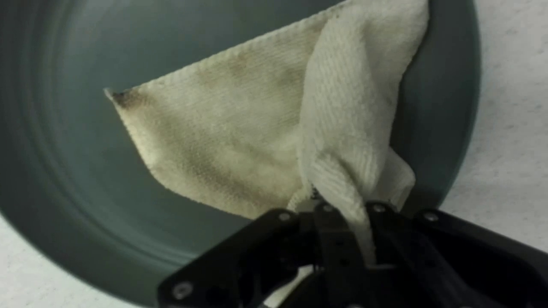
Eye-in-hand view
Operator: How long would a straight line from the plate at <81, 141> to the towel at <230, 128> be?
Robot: 9.1 centimetres
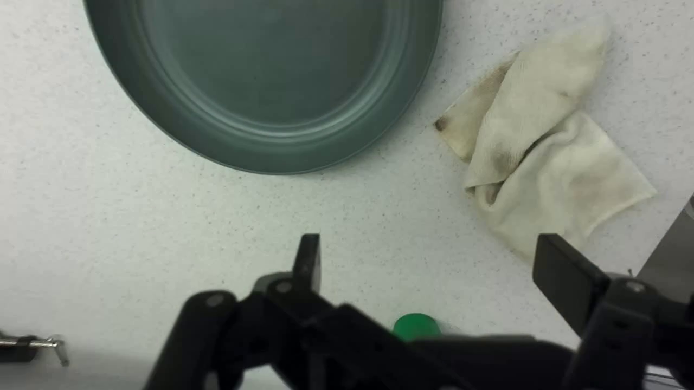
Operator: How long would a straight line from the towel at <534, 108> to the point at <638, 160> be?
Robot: 11.6 centimetres
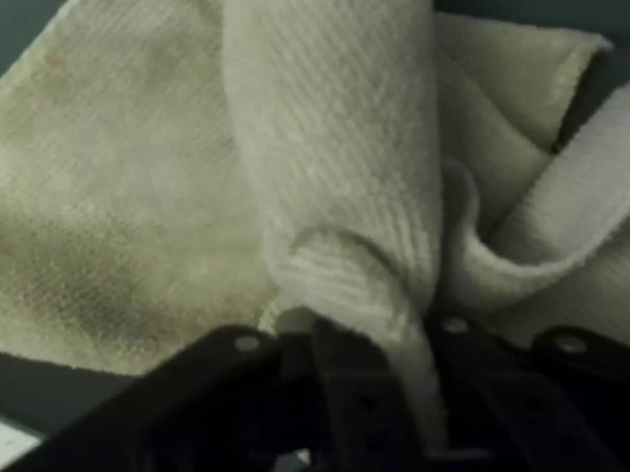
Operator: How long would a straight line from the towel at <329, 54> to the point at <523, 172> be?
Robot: 6.2 centimetres
